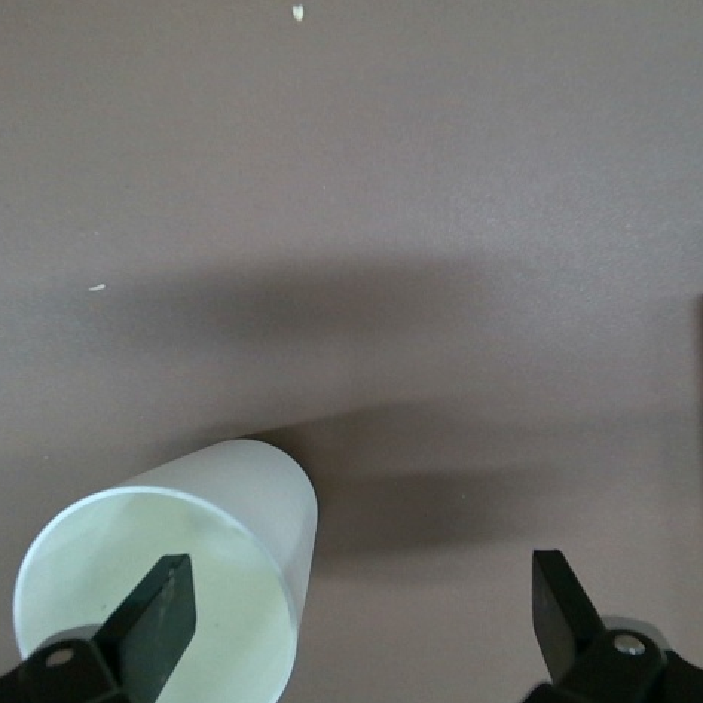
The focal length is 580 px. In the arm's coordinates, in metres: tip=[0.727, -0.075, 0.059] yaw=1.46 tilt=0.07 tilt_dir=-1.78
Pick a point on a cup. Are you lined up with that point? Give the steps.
Cup: pixel (234, 506)
Going straight down, the gripper lands at: (381, 489)
Offset right in the picture ≈ -0.032 m
Offset up in the picture ≈ 0.021 m, ignoring height (the point only appears below the landing spot because of the viewpoint)
Picture right, in the arm's axes = (cos(yaw), sin(yaw)) = (cos(1.46), sin(1.46)) = (0.111, 0.994)
Picture up, in the arm's axes = (-sin(yaw), cos(yaw)) = (-0.994, 0.111)
Move = offset right · picture right + offset up · picture up = -0.032 · (0.111, 0.994) + 0.021 · (-0.994, 0.111) = (-0.024, -0.029) m
Goal = tip + move = (0.727, -0.075) + (-0.024, -0.029) = (0.703, -0.104) m
Length of the move = √((-0.024)² + (-0.029)²) = 0.038 m
Lined up (within 0.02 m)? 0.038 ≥ 0.02, so no
